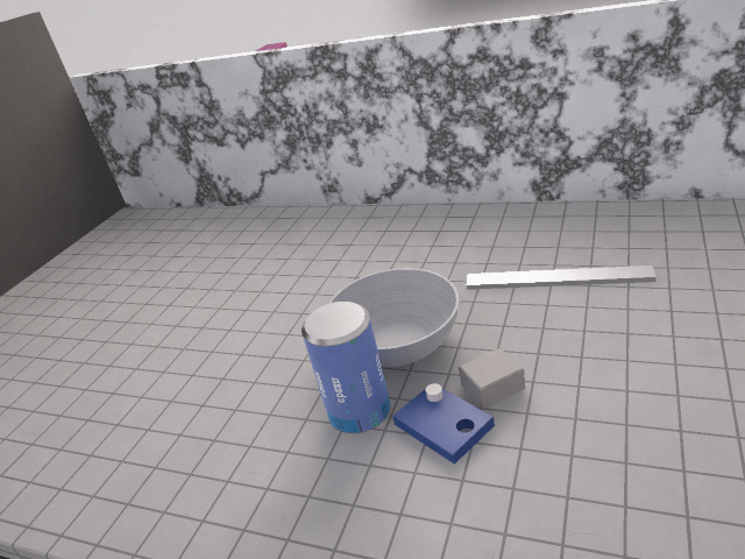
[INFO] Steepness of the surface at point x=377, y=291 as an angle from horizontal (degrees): 64
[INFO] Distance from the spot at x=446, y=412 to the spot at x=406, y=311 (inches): 7.2
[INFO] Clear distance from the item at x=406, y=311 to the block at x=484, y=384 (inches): 1.4
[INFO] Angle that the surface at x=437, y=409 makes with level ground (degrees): 0
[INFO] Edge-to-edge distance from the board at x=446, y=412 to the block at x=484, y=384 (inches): 0.4
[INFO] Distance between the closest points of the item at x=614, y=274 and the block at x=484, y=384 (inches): 5.9
